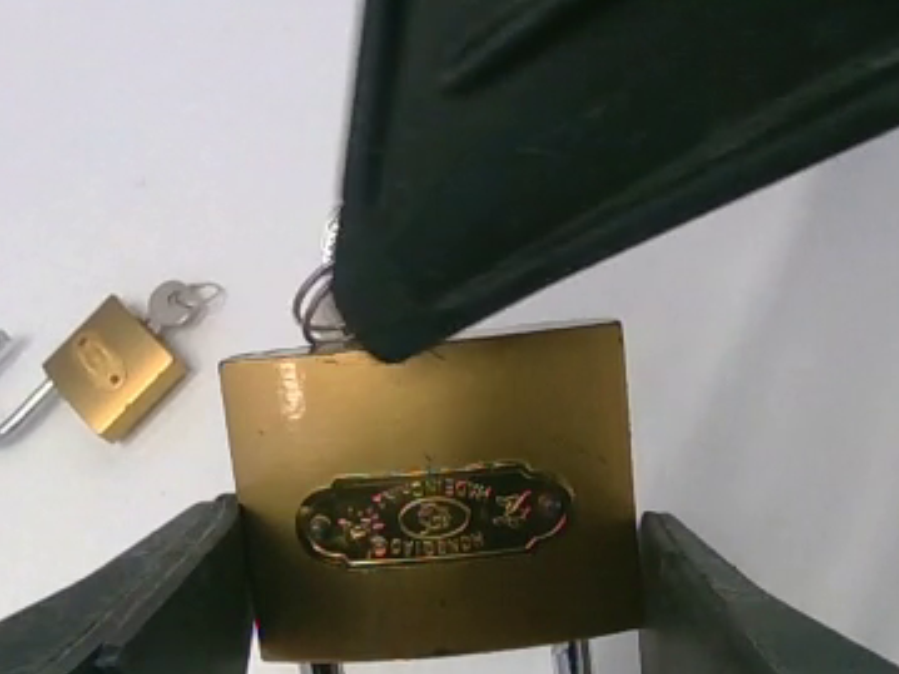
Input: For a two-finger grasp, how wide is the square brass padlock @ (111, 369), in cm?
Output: 4.0 centimeters.
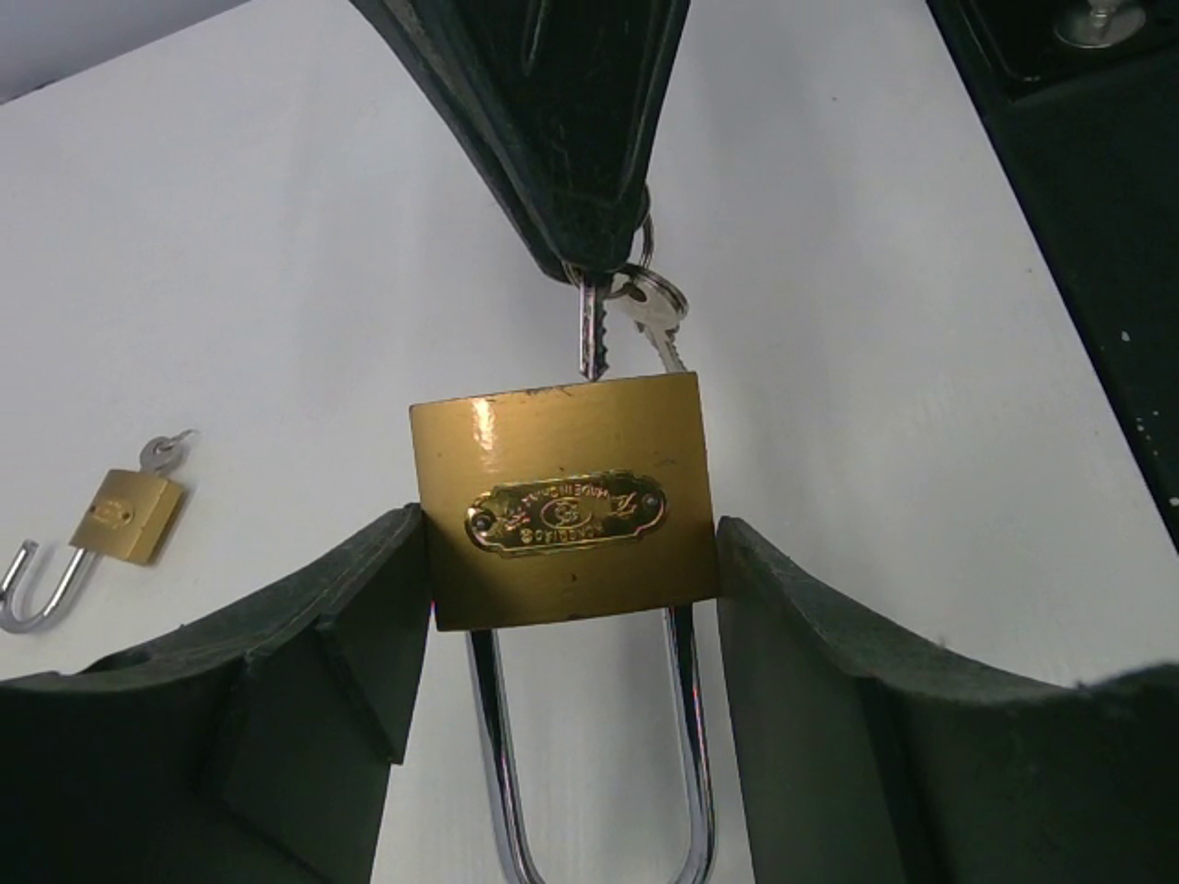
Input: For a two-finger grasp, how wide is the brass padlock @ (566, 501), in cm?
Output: 5.4 centimeters.
